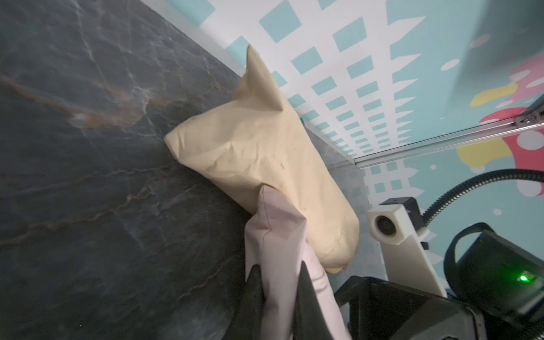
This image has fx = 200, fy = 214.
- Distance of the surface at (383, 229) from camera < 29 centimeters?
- Yes.
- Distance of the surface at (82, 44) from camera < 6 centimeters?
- No.
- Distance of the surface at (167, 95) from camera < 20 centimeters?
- Yes.
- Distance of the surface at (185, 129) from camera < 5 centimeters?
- No.
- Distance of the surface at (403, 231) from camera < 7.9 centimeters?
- No.
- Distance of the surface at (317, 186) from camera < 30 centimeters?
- Yes.
